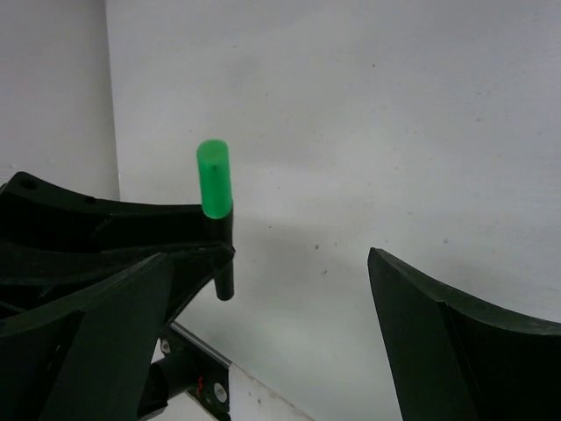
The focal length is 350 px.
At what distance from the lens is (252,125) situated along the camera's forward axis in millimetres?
397

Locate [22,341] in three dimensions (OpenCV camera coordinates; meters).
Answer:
(-0.049, 0.024, 0.064)

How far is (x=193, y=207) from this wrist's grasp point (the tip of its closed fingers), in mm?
77

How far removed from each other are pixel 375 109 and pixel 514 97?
0.100 meters

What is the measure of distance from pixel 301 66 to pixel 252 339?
1.104 feet

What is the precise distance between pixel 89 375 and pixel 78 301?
0.019 m

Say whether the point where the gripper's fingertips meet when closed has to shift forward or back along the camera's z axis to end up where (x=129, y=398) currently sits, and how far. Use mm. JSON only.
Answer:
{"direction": "back", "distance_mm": 42}

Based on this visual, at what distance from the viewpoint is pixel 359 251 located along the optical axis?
0.317m

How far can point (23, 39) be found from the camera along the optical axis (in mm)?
611

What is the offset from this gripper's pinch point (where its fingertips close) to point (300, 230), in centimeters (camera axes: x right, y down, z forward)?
(2.4, -0.1, 21.8)

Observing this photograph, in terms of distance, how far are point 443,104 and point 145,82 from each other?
49.2 cm

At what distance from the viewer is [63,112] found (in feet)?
2.176

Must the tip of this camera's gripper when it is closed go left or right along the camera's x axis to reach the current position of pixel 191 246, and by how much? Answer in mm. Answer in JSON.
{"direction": "left", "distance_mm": 43}

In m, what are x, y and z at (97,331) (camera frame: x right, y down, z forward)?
(-0.048, 0.031, 0.089)

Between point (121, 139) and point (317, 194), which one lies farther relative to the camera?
point (121, 139)

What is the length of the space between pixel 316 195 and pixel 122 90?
494 millimetres

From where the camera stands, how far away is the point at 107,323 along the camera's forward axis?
0.308 ft

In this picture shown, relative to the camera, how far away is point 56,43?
25.32 inches

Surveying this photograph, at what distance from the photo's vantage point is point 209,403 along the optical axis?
54.9 cm

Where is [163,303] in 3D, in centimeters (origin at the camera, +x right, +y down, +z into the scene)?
(-4.8, 3.6, 13.8)

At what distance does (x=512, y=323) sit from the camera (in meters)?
0.070

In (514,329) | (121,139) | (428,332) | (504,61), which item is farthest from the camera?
(121,139)

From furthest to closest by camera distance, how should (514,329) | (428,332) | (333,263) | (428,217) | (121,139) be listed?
(121,139) > (333,263) > (428,217) > (428,332) > (514,329)

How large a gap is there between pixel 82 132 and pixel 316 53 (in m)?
0.570

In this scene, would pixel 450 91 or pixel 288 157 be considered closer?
pixel 450 91

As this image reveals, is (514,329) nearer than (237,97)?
Yes

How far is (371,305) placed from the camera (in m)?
0.317
